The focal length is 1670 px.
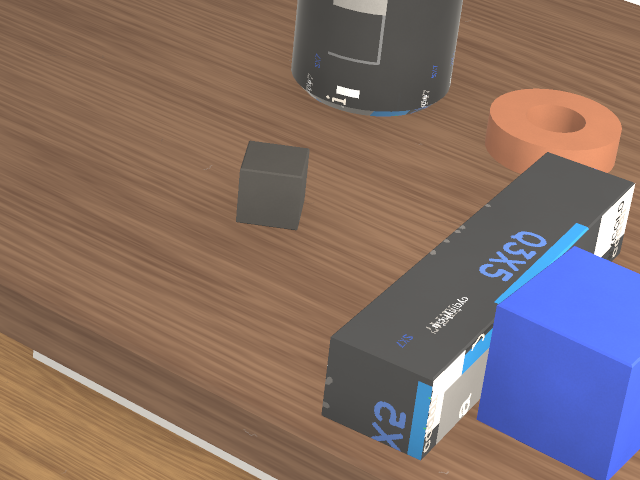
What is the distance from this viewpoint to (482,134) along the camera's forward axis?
2.949 feet

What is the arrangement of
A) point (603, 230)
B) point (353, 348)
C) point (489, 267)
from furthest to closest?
1. point (603, 230)
2. point (489, 267)
3. point (353, 348)

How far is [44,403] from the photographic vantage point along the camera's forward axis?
1.991 meters

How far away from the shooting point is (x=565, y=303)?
2.150 feet

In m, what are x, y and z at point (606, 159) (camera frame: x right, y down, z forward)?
(0.149, -0.042, 0.866)

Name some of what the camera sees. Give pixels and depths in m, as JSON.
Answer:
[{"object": "block", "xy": [272, 185], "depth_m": 0.783}]

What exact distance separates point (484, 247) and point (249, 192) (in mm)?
126

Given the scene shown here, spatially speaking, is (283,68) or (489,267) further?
(283,68)

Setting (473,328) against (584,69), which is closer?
(473,328)

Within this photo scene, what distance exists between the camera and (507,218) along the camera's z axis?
2.438 ft

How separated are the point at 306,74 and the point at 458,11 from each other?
0.089 metres

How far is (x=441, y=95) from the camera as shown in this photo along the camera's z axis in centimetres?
91.6

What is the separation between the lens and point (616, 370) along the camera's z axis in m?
0.628

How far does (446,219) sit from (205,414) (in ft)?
0.612

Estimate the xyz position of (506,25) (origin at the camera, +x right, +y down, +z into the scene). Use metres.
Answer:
(0.115, -0.132, 1.027)

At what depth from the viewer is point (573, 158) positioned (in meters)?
0.854

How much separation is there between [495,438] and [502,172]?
0.225 metres

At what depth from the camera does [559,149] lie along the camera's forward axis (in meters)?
0.851
